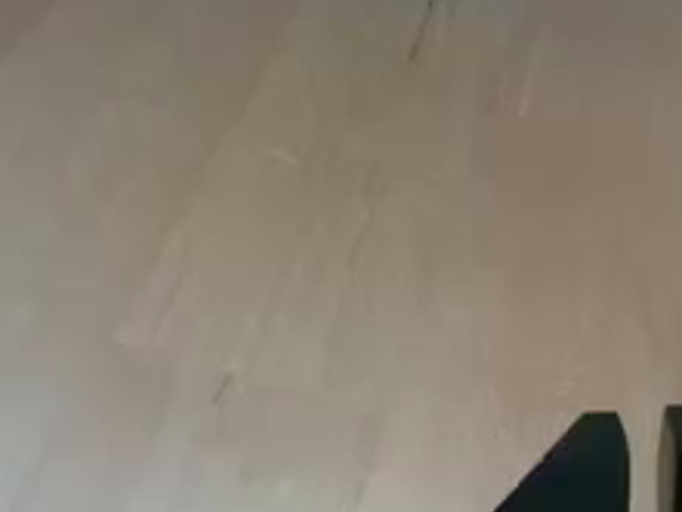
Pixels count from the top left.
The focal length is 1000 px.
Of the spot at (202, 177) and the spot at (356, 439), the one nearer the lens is the spot at (356, 439).
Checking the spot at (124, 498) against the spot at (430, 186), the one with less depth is the spot at (124, 498).
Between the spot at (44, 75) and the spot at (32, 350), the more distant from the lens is the spot at (44, 75).
